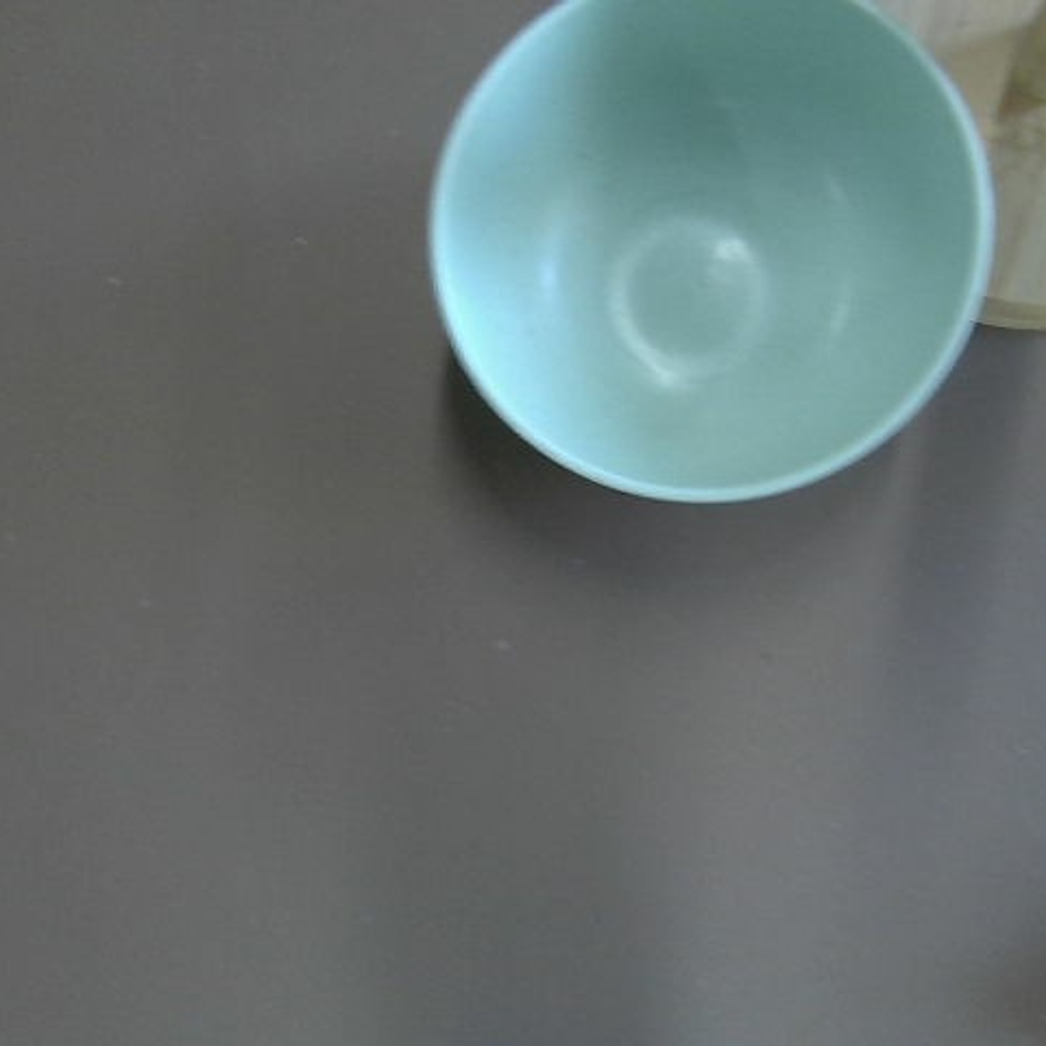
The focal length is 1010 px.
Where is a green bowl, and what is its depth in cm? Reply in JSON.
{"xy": [711, 238], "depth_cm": 29.5}
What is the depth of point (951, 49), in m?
0.29
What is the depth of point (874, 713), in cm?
29.4
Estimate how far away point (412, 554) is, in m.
0.30
